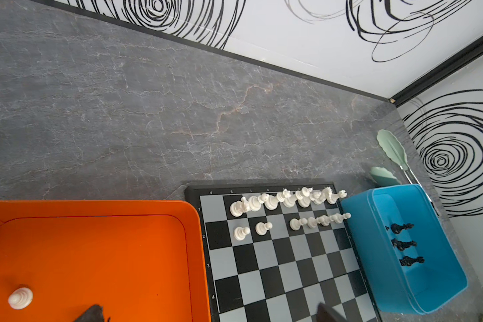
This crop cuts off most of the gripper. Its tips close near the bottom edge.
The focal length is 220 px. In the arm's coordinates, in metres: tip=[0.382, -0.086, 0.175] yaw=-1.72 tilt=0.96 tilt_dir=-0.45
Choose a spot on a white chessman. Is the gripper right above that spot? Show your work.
White chessman: at (263, 227)
Going straight down, the gripper lands at: (147, 305)
Error right in the picture ≈ 0.136 m
Error up in the picture ≈ 0.083 m
Picture right, in the arm's axes = (cos(yaw), sin(yaw)) = (cos(-1.72), sin(-1.72)) = (-0.149, -0.989)
Picture up, in the arm's axes = (-sin(yaw), cos(yaw)) = (0.989, -0.149)
Move = error right × picture right + error up × picture up = 0.136 × (-0.149, -0.989) + 0.083 × (0.989, -0.149) = (0.062, -0.147) m
New position = tip + move = (0.382, -0.086) + (0.062, -0.147) = (0.444, -0.233) m
Length of the move = √(0.062² + (-0.147)²) = 0.160 m
Lined up (within 0.02 m)? 0.160 ≥ 0.02, so no
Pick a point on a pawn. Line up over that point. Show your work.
Pawn: at (297, 223)
Going straight down, the gripper lands at: (147, 305)
Error right in the picture ≈ 0.198 m
Error up in the picture ≈ 0.096 m
Picture right, in the arm's axes = (cos(yaw), sin(yaw)) = (cos(-1.72), sin(-1.72)) = (-0.149, -0.989)
Picture up, in the arm's axes = (-sin(yaw), cos(yaw)) = (0.989, -0.149)
Move = error right × picture right + error up × picture up = 0.198 × (-0.149, -0.989) + 0.096 × (0.989, -0.149) = (0.065, -0.210) m
New position = tip + move = (0.382, -0.086) + (0.065, -0.210) = (0.447, -0.296) m
Length of the move = √(0.065² + (-0.210)²) = 0.220 m
Already lined up (within 0.02 m)? 0.220 ≥ 0.02, so no
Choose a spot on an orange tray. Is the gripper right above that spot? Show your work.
Orange tray: at (114, 255)
Going straight down, the gripper lands at: (147, 305)
Error right in the picture ≈ -0.039 m
Error up in the picture ≈ 0.045 m
Picture right, in the arm's axes = (cos(yaw), sin(yaw)) = (cos(-1.72), sin(-1.72)) = (-0.149, -0.989)
Picture up, in the arm's axes = (-sin(yaw), cos(yaw)) = (0.989, -0.149)
Move = error right × picture right + error up × picture up = -0.039 × (-0.149, -0.989) + 0.045 × (0.989, -0.149) = (0.050, 0.032) m
New position = tip + move = (0.382, -0.086) + (0.050, 0.032) = (0.432, -0.054) m
Length of the move = √(0.050² + 0.032²) = 0.059 m
Lined up (within 0.02 m)? 0.059 ≥ 0.02, so no
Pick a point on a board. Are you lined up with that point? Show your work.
Board: at (272, 274)
Going straight down, the gripper lands at: (147, 305)
Error right in the picture ≈ 0.151 m
Error up in the picture ≈ 0.031 m
Picture right, in the arm's axes = (cos(yaw), sin(yaw)) = (cos(-1.72), sin(-1.72)) = (-0.149, -0.989)
Picture up, in the arm's axes = (-sin(yaw), cos(yaw)) = (0.989, -0.149)
Move = error right × picture right + error up × picture up = 0.151 × (-0.149, -0.989) + 0.031 × (0.989, -0.149) = (0.008, -0.154) m
New position = tip + move = (0.382, -0.086) + (0.008, -0.154) = (0.390, -0.240) m
Length of the move = √(0.008² + (-0.154)²) = 0.154 m
Lined up (within 0.02 m)? 0.154 ≥ 0.02, so no
